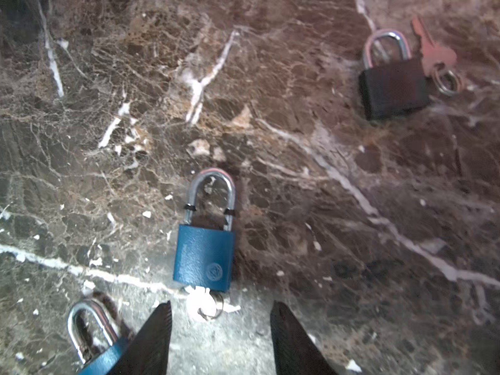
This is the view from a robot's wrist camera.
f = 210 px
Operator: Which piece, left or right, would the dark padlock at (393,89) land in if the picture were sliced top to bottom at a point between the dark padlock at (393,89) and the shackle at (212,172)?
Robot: Right
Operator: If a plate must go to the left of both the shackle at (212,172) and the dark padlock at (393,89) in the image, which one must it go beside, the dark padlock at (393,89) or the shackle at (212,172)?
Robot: The shackle
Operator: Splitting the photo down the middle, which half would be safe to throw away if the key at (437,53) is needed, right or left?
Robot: Left
